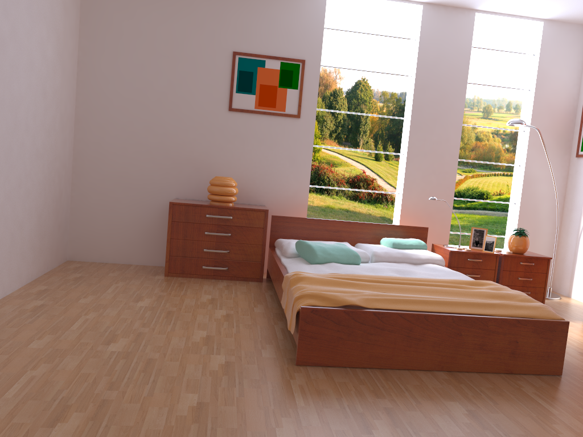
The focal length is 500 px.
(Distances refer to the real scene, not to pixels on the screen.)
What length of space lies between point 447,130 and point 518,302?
2298 mm

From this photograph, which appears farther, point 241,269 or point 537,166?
point 537,166

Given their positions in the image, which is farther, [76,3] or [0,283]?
[76,3]

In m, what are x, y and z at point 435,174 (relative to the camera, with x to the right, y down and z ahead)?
(1.37, -0.42, 4.79)

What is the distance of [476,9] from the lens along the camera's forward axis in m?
4.68

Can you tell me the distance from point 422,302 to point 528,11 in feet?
11.0

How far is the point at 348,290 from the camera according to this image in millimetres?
2774

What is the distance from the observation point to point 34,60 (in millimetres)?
3381

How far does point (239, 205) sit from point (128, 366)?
2297mm

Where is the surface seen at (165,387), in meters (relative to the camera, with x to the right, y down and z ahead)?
(-0.53, 0.71, 2.12)

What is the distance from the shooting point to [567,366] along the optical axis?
9.30 feet

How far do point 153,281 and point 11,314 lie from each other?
121cm

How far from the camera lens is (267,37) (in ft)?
14.7

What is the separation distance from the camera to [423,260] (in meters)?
3.97

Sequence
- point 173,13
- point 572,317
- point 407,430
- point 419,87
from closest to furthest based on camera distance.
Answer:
point 407,430 < point 572,317 < point 173,13 < point 419,87

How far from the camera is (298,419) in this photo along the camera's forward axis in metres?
1.94

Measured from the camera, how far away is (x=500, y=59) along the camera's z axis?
6571 millimetres

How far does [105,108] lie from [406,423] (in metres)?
3.60

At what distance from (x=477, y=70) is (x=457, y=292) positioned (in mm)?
4631

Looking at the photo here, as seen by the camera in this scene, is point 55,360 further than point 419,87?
No

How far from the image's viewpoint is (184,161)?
14.7 feet

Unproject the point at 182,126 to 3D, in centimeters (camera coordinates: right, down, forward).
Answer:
(-96, -81, 445)

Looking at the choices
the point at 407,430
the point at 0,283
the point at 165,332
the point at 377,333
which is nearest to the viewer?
the point at 407,430
